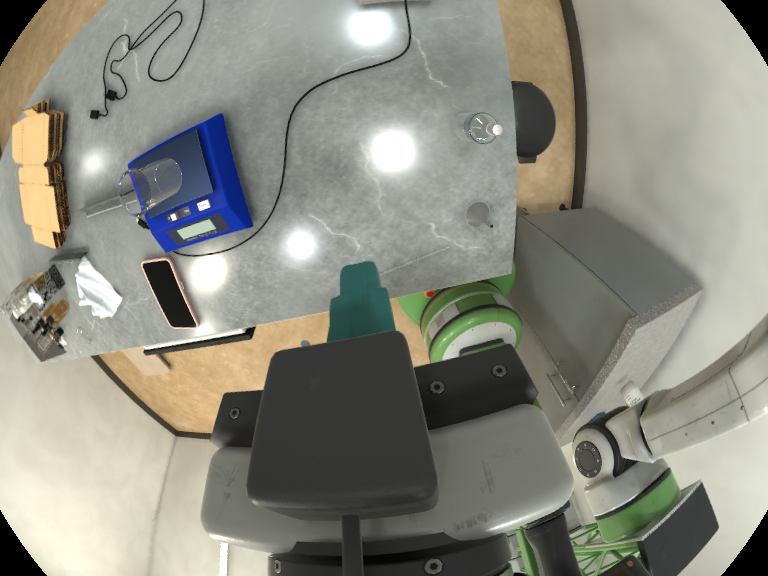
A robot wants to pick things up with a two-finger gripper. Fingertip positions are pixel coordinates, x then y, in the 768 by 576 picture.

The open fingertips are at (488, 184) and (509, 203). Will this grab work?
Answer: No

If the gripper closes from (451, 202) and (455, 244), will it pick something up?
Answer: No

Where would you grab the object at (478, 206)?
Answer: [[478, 196], [482, 237]]

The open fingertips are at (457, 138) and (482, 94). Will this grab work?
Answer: No

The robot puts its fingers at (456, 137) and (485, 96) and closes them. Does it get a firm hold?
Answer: No

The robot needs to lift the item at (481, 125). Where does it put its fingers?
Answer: [[481, 151], [483, 105]]

